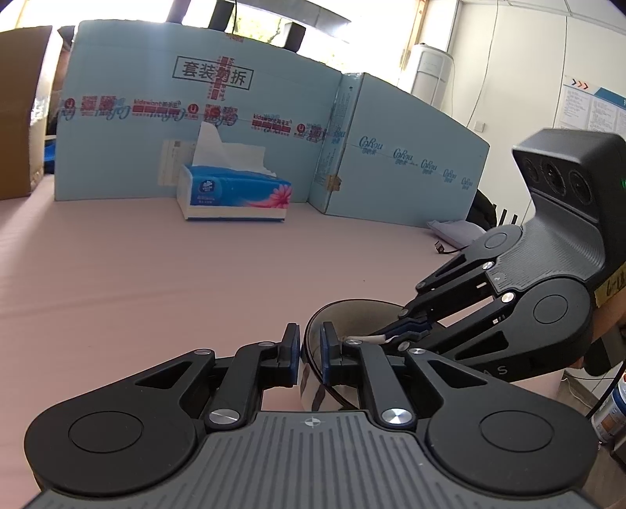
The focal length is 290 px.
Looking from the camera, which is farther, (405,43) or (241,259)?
(405,43)

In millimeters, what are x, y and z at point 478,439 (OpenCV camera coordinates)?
(35, 37, 45)

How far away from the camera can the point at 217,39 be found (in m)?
0.339

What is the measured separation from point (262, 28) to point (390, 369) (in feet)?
12.772

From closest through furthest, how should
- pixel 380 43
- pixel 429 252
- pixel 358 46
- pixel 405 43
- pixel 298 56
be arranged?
pixel 298 56
pixel 429 252
pixel 405 43
pixel 380 43
pixel 358 46

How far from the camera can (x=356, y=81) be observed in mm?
449

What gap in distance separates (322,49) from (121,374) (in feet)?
13.881

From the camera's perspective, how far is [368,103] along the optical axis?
1.534 ft

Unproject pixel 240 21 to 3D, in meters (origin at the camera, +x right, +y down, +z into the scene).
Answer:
(-0.839, -2.836, 2.492)

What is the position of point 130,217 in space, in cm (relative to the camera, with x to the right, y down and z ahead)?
(-24.3, -6.1, 33.5)

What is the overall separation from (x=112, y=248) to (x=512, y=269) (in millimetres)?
354

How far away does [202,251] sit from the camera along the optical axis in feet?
1.020

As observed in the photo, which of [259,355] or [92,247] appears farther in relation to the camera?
[92,247]

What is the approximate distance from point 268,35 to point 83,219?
11.926ft

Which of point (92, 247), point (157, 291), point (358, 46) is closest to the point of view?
point (157, 291)

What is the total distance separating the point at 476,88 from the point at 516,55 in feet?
1.747

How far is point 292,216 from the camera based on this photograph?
50.0 centimetres

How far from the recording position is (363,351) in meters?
0.103

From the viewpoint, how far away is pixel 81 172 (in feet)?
1.053

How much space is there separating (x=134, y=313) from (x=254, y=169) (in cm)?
33.6

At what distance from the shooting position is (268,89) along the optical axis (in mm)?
431

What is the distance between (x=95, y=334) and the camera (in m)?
0.161

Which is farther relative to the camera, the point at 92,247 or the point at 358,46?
the point at 358,46
